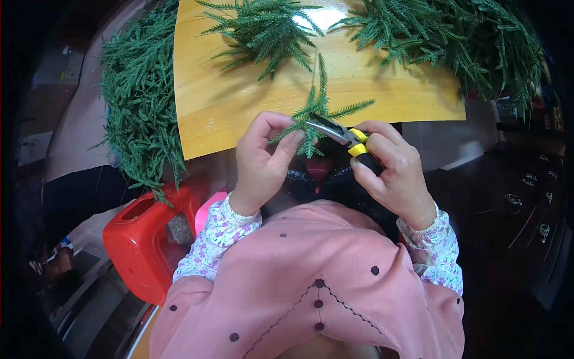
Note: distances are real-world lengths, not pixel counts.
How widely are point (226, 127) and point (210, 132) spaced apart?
0.101 feet

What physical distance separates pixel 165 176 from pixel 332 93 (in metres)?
0.95

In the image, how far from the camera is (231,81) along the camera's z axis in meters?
0.24

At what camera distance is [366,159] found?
8.08 inches

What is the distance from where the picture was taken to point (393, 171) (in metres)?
0.18

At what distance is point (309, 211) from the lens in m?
0.31

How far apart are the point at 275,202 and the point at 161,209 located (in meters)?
0.40

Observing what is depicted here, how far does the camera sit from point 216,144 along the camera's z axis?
274 mm

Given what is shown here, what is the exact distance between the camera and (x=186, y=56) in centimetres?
22.4

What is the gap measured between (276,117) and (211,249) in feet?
0.68

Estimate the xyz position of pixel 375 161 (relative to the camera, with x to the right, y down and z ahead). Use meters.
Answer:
(0.093, -0.025, 0.202)

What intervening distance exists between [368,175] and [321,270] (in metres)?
0.12

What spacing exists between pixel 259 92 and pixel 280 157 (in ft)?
0.42

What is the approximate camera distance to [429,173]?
0.76 m

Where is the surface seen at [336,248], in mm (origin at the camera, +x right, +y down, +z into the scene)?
(46, 76, 203)

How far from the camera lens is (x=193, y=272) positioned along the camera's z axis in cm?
23.5

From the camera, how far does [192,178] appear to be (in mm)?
727

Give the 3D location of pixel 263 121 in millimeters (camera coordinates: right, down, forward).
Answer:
(-34, -63, 181)
